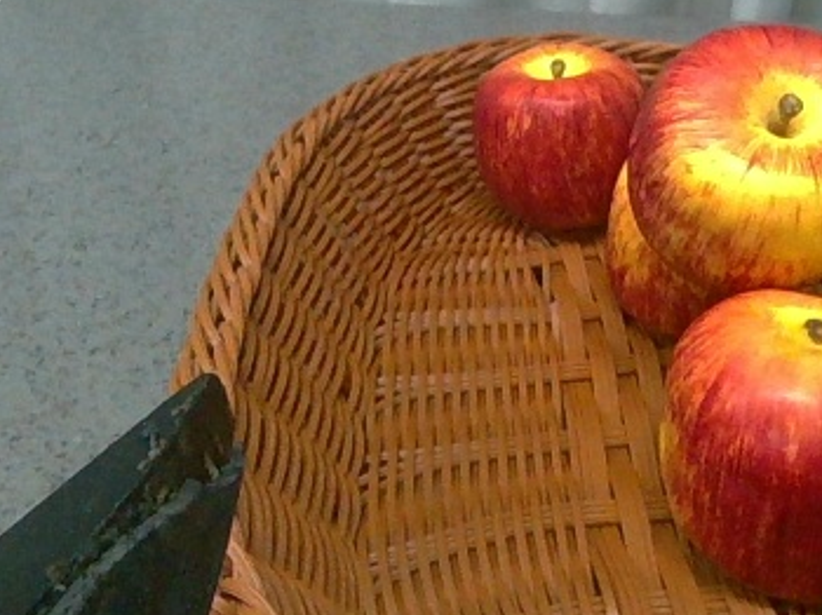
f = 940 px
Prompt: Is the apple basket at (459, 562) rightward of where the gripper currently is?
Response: no

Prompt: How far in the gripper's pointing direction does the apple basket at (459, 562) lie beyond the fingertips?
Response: The apple basket at (459, 562) is 8.5 cm ahead.

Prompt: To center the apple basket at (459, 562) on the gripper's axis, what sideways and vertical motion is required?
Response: Move 2.5 cm to the left and 13.7 cm down.

